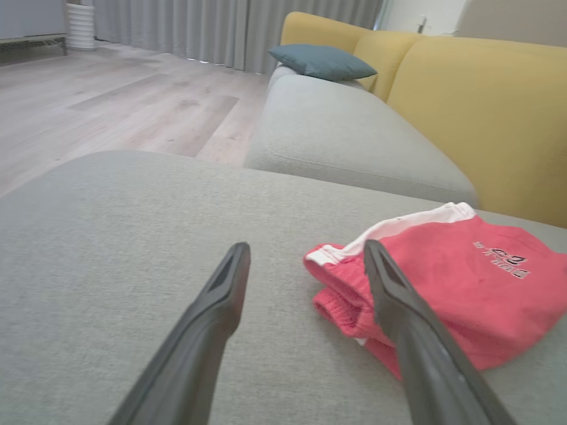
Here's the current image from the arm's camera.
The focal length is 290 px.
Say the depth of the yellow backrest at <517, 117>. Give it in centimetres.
roughly 63.1 centimetres
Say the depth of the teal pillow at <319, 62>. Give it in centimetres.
roughly 153.8 centimetres
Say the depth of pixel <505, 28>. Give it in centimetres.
roughly 115.0 centimetres
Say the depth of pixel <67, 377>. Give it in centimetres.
roughly 16.5 centimetres
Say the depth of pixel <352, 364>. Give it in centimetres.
roughly 19.1 centimetres
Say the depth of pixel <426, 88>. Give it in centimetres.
roughly 110.7 centimetres
